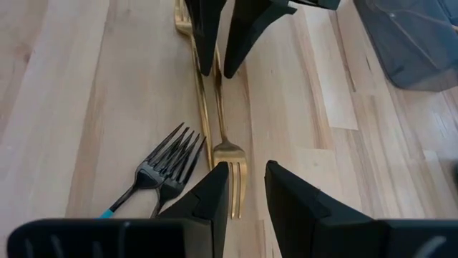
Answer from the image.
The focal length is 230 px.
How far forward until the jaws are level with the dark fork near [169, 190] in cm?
5.0 cm
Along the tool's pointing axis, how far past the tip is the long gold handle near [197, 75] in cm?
13.0 cm
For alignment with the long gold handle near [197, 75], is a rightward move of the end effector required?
no
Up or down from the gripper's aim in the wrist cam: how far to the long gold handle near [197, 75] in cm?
up: 2.7 cm
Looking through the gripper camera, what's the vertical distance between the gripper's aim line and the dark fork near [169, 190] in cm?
down: 4.8 cm
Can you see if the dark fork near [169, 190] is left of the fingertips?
yes
